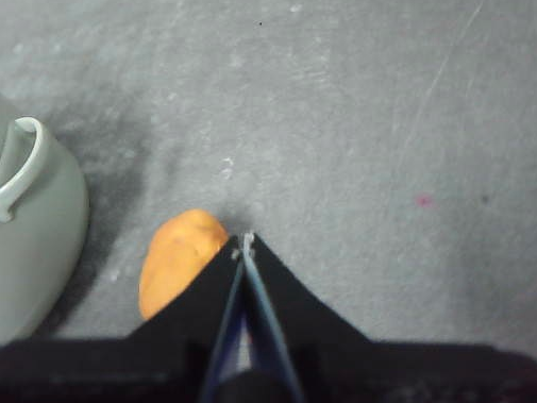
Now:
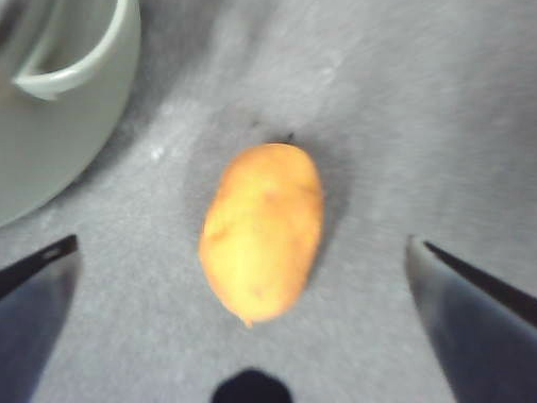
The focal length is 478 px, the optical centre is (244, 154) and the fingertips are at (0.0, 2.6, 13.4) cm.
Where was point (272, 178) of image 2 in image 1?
[178, 228]
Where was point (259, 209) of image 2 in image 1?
[170, 249]
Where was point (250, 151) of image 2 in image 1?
[166, 225]
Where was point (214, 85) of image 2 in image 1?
[150, 212]
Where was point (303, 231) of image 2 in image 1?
[206, 254]
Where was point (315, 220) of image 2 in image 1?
[215, 246]
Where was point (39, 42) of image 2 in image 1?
out of view
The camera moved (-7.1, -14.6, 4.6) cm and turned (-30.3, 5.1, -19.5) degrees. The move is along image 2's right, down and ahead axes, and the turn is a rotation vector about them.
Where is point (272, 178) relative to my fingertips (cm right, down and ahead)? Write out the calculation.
Same point in image 1: (178, 228)
Lens distortion: small
Without the rotation = (178, 228) rotated by (30.3, -5.1, 19.5) degrees = (150, -68)
Shift in y = -68 - 178 = -246 px
Pixels from centre = -68 - 154 = -222 px
Depth = (focal length * move down - pixels from centre * move ahead) / shift = (478 * (-14.6) - (-222) * 4.6) / (-246) = (-6978.8 - (-1021.2)) / (-246) = -5957.6 / (-246) = 24.2 cm
Right of the camera = (x - centre x) * depth / focal length = (272 - 244) * 24.2 / 478 = 1.4 cm
Down from the camera = (y - centre y) * depth / focal length = (178 - 154) * 24.2 / 478 = 1.2 cm
Offset = (right, down, depth) - fingertips = (1.4, 1.2, 24.2) - (0.0, 2.6, 13.4) = (1.4, -1.4, 10.8) cm
Would closing now pinch that exact spot? no
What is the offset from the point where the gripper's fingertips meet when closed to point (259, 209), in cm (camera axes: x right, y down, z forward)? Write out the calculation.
Same point in image 1: (170, 249)
Lens distortion: small
Without the rotation = (170, 249) rotated by (30.3, -5.1, 19.5) degrees = (136, -48)
Shift in y = -48 - 209 = -257 px
Pixels from centre = -48 - 154 = -202 px
Depth = (focal length * move down - pixels from centre * move ahead) / shift = (478 * (-14.6) - (-202) * 4.6) / (-257) = (-6978.8 - (-929.2)) / (-257) = -6049.6 / (-257) = 23.5 cm
Right of the camera = (x - centre x) * depth / focal length = (259 - 244) * 23.5 / 478 = 0.7 cm
Down from the camera = (y - centre y) * depth / focal length = (209 - 154) * 23.5 / 478 = 2.7 cm
Offset = (right, down, depth) - fingertips = (0.7, 2.7, 23.5) - (0.0, 2.6, 13.4) = (0.7, 0.1, 10.1) cm
Would closing now pinch that exact spot? no
